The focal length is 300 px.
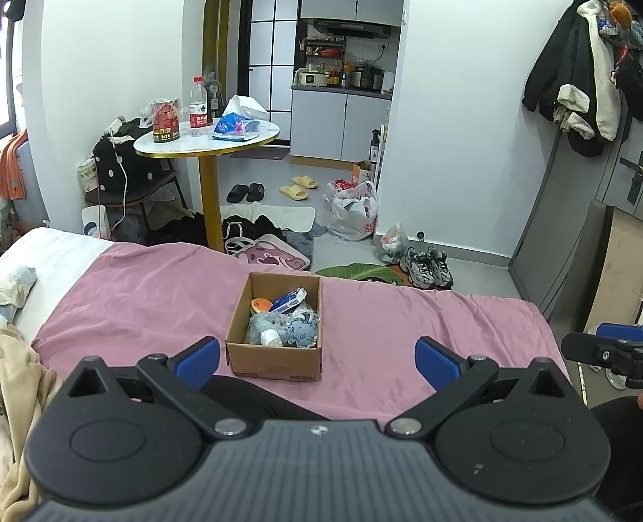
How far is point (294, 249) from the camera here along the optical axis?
159.0cm

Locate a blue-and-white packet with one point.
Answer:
(288,300)

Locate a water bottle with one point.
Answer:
(199, 107)

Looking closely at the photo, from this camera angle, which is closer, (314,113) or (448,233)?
(448,233)

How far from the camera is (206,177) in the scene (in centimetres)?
107.2

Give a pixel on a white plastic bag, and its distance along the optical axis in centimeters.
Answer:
(354, 211), 155.1 centimeters

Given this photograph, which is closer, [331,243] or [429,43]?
[429,43]

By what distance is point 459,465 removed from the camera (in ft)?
0.14

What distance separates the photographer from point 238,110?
849mm

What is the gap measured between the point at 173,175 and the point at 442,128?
4.513ft

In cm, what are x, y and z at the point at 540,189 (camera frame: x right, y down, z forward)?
(124.3, -44.4, 128.9)

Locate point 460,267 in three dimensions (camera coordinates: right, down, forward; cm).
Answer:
(82.5, -0.8, 159.3)

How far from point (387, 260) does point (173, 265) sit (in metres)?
1.11

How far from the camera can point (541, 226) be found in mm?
1279

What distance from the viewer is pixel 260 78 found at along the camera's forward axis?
2.61 meters

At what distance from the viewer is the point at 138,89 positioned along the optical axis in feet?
3.99

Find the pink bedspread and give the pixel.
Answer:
(141,297)

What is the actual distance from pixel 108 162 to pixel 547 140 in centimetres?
219.1

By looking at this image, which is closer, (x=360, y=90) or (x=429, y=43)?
(x=429, y=43)

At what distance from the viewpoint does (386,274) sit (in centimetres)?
148.1

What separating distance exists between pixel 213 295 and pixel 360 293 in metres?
0.34
